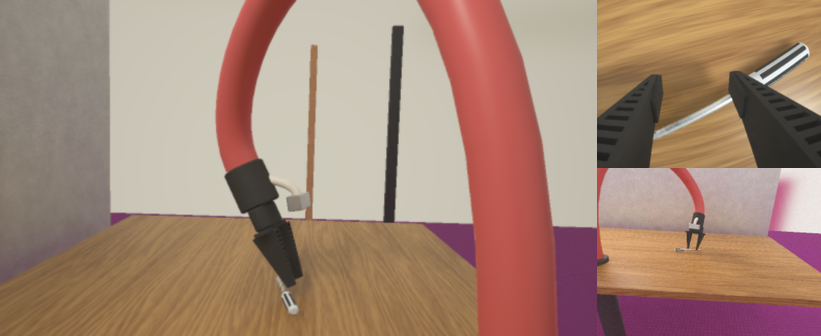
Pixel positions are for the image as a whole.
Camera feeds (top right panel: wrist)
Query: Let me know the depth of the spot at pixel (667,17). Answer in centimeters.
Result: It's roughly 12.4cm from the lens.
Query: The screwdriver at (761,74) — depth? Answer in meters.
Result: About 0.120m.
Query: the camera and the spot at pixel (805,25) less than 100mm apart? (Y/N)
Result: N
